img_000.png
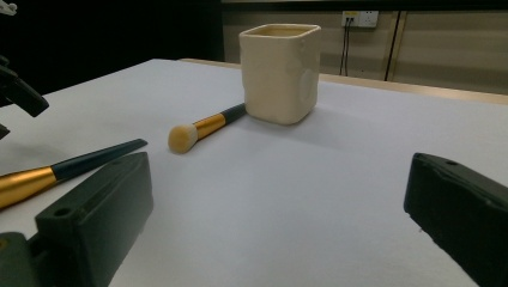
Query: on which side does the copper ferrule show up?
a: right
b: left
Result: b
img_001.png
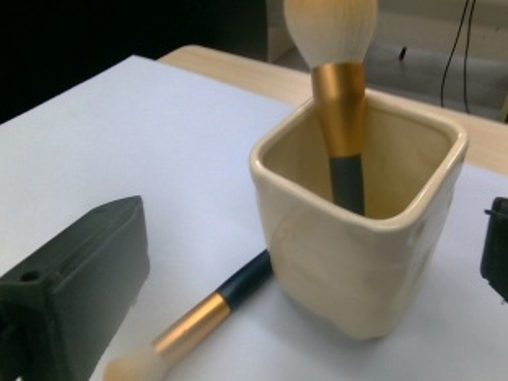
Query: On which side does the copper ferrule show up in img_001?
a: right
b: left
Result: a
